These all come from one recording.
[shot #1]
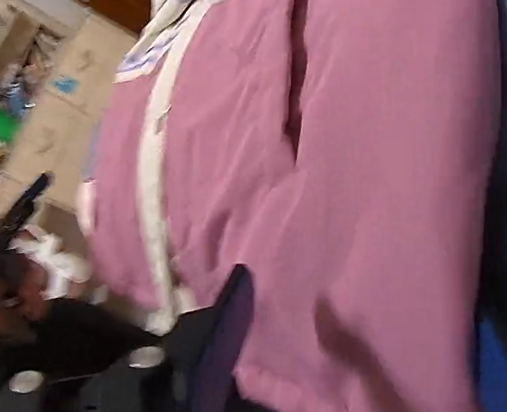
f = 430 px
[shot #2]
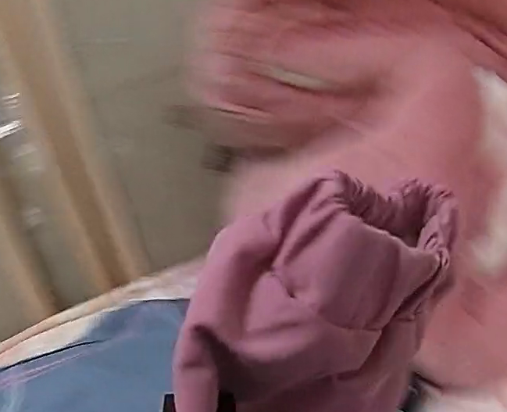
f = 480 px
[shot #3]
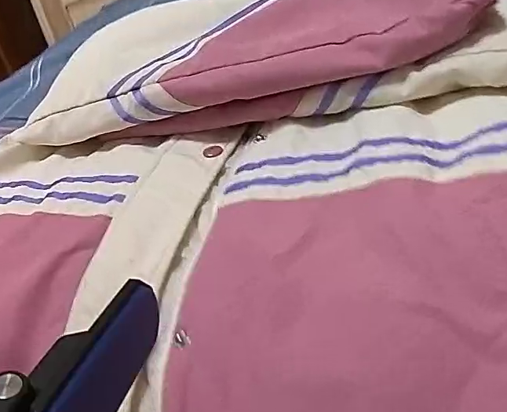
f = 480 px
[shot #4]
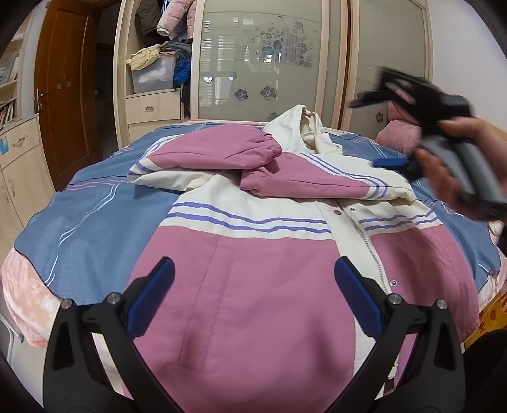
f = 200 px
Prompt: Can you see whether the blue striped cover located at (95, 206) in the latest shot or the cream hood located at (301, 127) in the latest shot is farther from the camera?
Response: cream hood

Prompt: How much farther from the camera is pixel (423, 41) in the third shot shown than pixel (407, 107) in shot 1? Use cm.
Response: 16.9

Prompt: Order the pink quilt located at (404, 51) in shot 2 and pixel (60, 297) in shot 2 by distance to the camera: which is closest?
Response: pink quilt located at (404, 51) in shot 2

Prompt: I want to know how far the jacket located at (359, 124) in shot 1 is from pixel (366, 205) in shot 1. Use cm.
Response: 2.5

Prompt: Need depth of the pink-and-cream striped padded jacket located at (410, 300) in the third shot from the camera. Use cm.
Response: 19.2

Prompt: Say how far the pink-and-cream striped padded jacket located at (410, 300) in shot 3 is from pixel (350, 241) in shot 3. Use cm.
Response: 4.6

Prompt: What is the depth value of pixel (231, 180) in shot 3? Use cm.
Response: 30.9

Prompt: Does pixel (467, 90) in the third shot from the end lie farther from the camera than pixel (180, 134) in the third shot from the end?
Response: no

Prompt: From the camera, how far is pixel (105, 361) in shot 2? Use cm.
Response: 67.8

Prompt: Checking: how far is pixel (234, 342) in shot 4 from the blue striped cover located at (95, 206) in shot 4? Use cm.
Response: 32.6

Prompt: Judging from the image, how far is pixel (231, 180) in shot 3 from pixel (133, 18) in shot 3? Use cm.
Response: 24.8

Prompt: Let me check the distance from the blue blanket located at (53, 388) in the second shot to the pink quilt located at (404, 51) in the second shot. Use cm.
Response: 68.3

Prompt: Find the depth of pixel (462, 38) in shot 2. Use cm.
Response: 59.7

